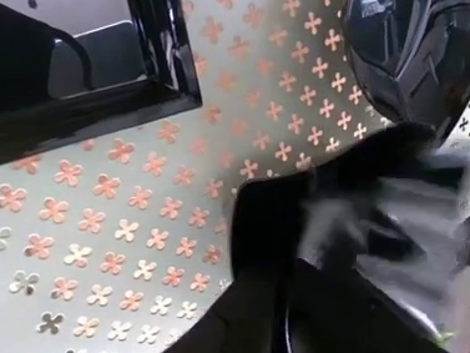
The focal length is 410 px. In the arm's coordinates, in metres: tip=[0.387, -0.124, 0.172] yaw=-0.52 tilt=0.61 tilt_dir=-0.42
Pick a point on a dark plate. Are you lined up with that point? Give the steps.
Dark plate: pixel (21, 72)
Where the gripper would land, going straight down: (204, 225)
Error right in the picture ≈ -0.052 m
Error up in the picture ≈ 0.051 m
Picture right, in the arm's axes = (cos(yaw), sin(yaw)) = (cos(-0.52), sin(-0.52)) = (0.868, -0.497)
Picture up, in the arm's axes = (-sin(yaw), cos(yaw)) = (0.497, 0.868)
Move = error right × picture right + error up × picture up = -0.052 × (0.868, -0.497) + 0.051 × (0.497, 0.868) = (-0.020, 0.070) m
Goal = tip + move = (0.387, -0.124) + (-0.020, 0.070) = (0.367, -0.054) m
Length of the move = √((-0.020)² + 0.070²) = 0.073 m
Lined up (within 0.02 m)? 0.073 ≥ 0.02, so no
